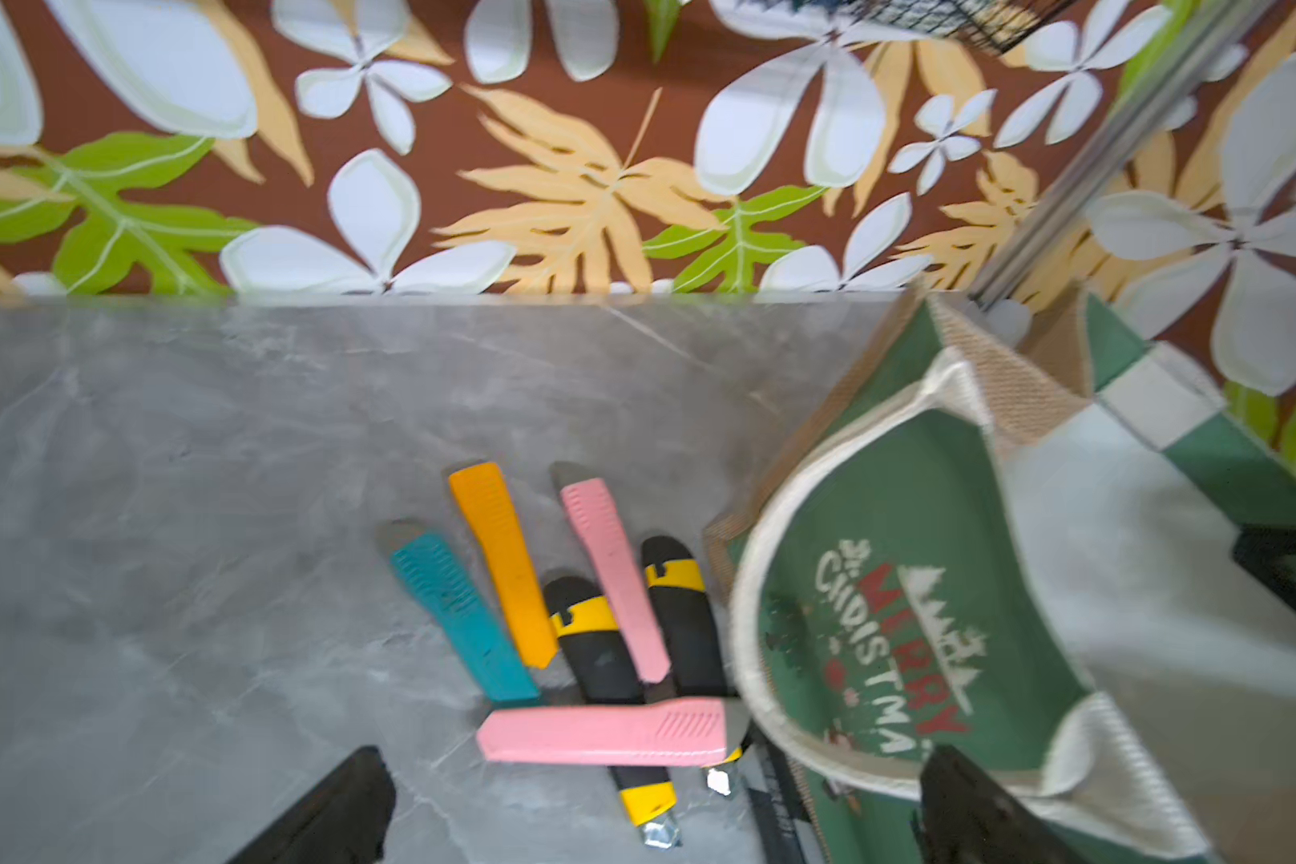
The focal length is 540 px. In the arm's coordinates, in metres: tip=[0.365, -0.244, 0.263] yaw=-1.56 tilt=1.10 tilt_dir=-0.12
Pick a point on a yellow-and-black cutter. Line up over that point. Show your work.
Yellow-and-black cutter: pixel (584, 626)
Where the gripper would land: (537, 851)
Gap right in the picture ≈ 0.014 m
Gap up in the picture ≈ 0.112 m
Picture right, in the arm's axes = (cos(yaw), sin(yaw)) = (cos(-1.56), sin(-1.56)) = (0.011, -1.000)
Picture up, in the arm's axes = (-sin(yaw), cos(yaw)) = (1.000, 0.011)
Move = gap right × picture right + gap up × picture up = 0.014 × (0.011, -1.000) + 0.112 × (1.000, 0.011) = (0.112, -0.013) m
Target = tip + move = (0.365, -0.244) + (0.112, -0.013) = (0.477, -0.257) m
Length of the move = √(0.112² + (-0.013)²) = 0.113 m
Lined up before moving (within 0.02 m)? 0.113 ≥ 0.02, so no
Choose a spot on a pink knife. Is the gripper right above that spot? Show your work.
Pink knife: pixel (584, 492)
Where the gripper would land: (537, 851)
Gap right in the picture ≈ 0.007 m
Gap up in the picture ≈ 0.207 m
Picture right, in the arm's axes = (cos(yaw), sin(yaw)) = (cos(-1.56), sin(-1.56)) = (0.011, -1.000)
Picture up, in the arm's axes = (-sin(yaw), cos(yaw)) = (1.000, 0.011)
Move = gap right × picture right + gap up × picture up = 0.007 × (0.011, -1.000) + 0.207 × (1.000, 0.011) = (0.207, -0.005) m
Target = tip + move = (0.365, -0.244) + (0.207, -0.005) = (0.572, -0.249) m
Length of the move = √(0.207² + (-0.005)²) = 0.207 m
Lined up (within 0.02 m)? 0.207 ≥ 0.02, so no
